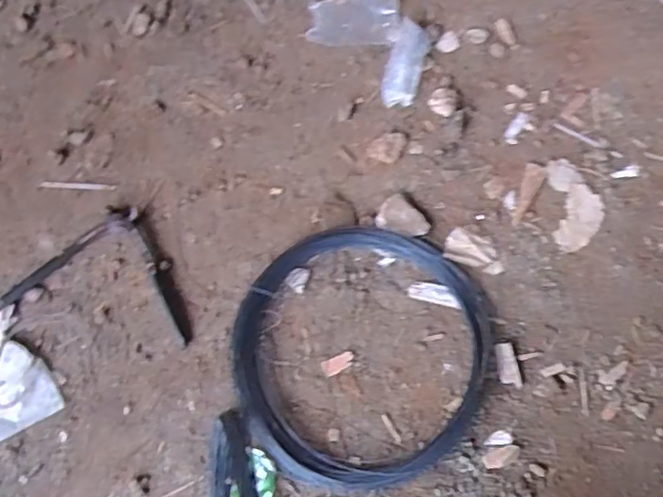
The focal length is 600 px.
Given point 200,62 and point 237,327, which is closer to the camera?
point 237,327

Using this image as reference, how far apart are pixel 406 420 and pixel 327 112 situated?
1.477ft

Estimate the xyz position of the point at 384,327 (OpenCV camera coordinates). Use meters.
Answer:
(0.065, 0.097, 0.734)

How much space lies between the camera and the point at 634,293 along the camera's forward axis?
2.390 feet

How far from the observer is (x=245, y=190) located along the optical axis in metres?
0.836

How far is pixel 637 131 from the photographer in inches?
32.71

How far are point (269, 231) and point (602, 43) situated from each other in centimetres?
56.8

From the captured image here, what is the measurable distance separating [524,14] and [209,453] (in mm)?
785

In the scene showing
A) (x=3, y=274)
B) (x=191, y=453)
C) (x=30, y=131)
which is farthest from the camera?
(x=30, y=131)

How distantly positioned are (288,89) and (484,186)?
32.2 cm

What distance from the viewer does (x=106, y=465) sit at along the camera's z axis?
679mm

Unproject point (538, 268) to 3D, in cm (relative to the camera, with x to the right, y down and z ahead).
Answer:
(25.7, 2.5, 75.2)

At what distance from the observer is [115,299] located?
0.775m

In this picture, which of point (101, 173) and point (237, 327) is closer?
point (237, 327)

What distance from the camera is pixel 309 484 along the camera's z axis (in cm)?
64.3

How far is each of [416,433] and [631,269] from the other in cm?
33.5

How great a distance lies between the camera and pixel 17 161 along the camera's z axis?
0.872 m

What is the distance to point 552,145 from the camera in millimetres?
838

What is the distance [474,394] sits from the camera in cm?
68.3

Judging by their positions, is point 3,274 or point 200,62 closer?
point 3,274

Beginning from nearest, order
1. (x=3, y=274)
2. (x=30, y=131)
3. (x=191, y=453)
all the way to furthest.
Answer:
(x=191, y=453) < (x=3, y=274) < (x=30, y=131)

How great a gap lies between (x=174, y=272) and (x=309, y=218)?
191mm

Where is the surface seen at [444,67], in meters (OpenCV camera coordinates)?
(0.168, -0.268, 0.904)
